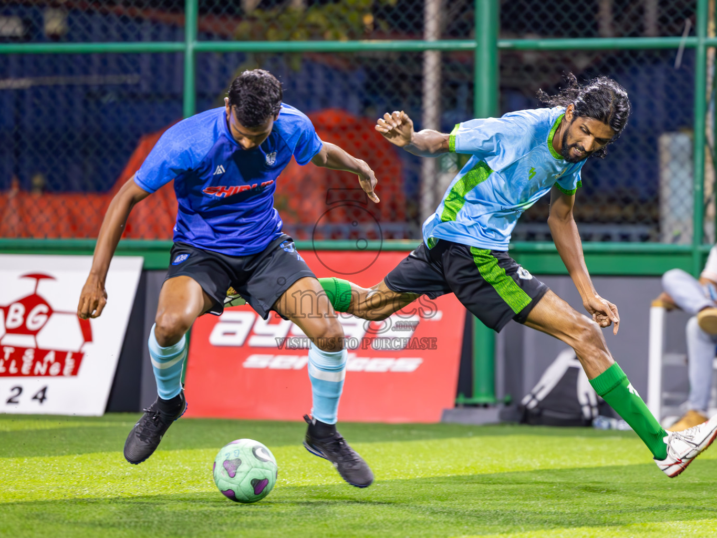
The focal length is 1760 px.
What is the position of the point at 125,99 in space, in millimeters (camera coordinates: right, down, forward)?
(-2665, -1940, 20200)

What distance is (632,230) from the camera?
16.5 meters

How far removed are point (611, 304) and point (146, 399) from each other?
22.5ft

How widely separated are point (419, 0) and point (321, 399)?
1420 cm

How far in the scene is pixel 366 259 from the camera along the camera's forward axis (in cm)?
1422

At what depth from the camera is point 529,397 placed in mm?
13861

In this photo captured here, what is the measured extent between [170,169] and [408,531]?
85.0 inches

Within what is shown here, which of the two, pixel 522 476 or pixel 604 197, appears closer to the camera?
pixel 522 476

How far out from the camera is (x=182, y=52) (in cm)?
1522

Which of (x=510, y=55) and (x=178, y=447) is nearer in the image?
(x=178, y=447)

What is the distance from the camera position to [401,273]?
29.8ft

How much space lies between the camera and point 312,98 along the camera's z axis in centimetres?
2095

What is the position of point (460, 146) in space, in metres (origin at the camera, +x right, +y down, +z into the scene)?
(0.48, -0.57, 8.26)

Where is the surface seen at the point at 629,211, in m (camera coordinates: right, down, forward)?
(3.11, -0.65, 20.25)

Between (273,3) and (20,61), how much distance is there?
291 cm

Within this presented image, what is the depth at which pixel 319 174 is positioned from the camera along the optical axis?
57.7 ft

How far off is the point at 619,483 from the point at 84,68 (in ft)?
43.1

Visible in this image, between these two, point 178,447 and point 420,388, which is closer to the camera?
point 178,447

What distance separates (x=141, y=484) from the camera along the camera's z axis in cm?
797

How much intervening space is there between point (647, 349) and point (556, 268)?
0.98 metres

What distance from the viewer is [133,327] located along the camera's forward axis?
14451 millimetres

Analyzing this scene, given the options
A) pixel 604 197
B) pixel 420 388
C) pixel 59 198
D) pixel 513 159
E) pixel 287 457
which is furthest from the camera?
pixel 604 197

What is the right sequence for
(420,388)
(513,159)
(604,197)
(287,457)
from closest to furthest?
(513,159), (287,457), (420,388), (604,197)
